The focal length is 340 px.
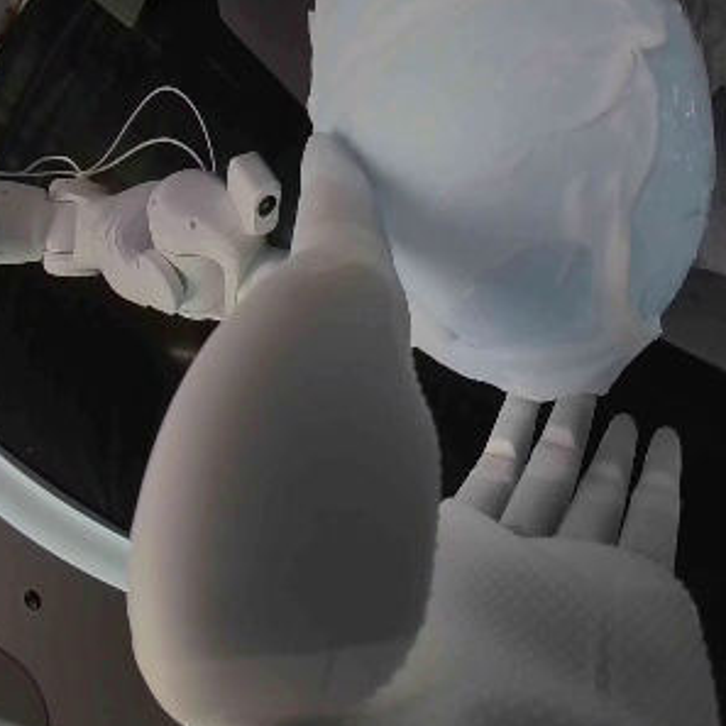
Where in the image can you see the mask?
(475,6)

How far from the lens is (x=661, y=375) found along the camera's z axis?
0.799ft

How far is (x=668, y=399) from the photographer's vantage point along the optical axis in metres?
0.233

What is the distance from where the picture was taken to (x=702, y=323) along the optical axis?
0.581 ft

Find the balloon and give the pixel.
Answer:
(526, 177)

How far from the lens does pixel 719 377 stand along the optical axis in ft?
0.609
